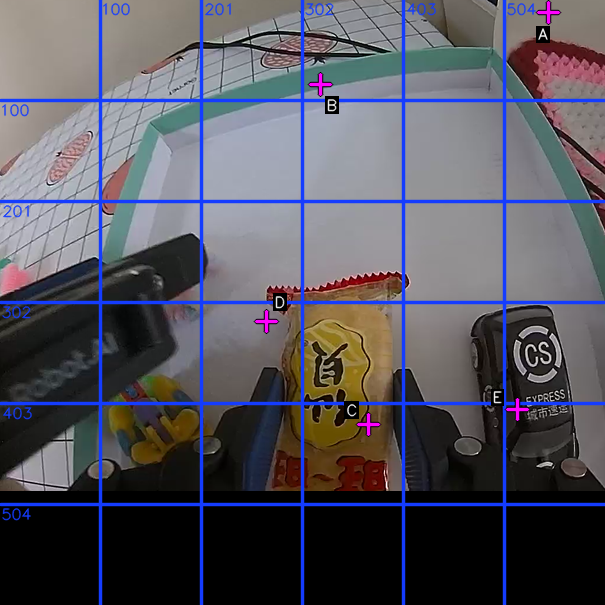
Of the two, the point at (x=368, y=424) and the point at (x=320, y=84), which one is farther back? point at (x=320, y=84)
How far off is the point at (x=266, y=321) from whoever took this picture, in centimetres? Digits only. 15.6
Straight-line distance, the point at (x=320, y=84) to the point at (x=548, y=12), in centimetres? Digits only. 15.8
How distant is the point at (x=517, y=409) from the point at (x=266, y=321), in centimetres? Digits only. 10.7
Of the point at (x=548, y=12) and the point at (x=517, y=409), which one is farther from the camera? point at (x=548, y=12)
